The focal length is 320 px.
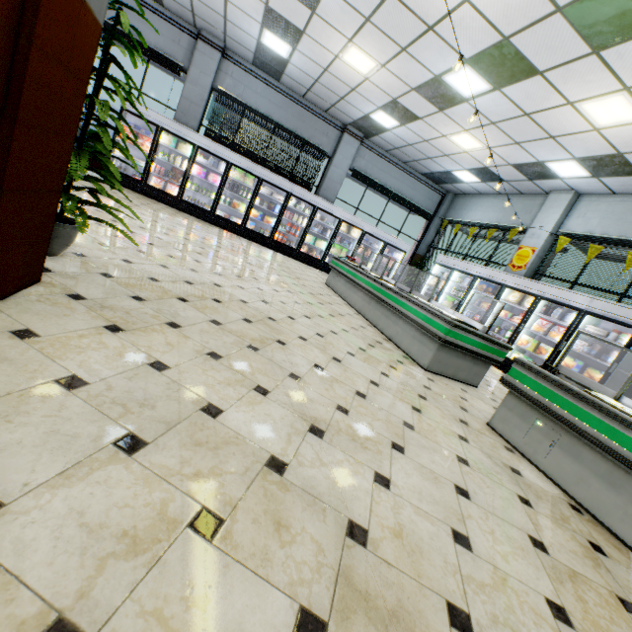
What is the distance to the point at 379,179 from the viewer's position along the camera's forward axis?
12320 millimetres

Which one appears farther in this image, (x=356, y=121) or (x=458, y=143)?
(x=356, y=121)

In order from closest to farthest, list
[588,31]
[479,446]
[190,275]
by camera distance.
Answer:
[479,446], [190,275], [588,31]

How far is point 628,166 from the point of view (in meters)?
6.56

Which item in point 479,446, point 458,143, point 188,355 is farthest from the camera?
point 458,143

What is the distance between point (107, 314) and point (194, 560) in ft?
5.54

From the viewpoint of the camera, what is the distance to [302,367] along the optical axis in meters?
2.67

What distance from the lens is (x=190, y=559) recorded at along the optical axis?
37.6 inches

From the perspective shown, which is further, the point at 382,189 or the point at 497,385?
the point at 382,189

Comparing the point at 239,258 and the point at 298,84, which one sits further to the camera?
the point at 298,84

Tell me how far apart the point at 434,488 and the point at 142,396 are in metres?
1.69

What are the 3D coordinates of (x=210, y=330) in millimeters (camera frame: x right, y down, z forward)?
(-854, 116, 2566)

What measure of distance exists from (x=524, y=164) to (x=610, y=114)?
2.96m

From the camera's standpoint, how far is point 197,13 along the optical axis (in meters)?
8.45

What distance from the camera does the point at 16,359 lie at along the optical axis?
1387mm

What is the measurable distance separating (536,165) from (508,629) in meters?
9.90

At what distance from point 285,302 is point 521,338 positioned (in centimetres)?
628

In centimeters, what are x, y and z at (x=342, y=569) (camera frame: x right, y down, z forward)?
(9, 91, 114)

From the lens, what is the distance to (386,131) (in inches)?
404

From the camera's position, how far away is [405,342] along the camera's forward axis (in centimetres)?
497

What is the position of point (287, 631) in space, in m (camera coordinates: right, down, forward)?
(-0.08, 0.89, 0.89)

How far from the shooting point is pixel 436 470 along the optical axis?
6.77 ft

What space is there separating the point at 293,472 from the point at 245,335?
1.51 metres
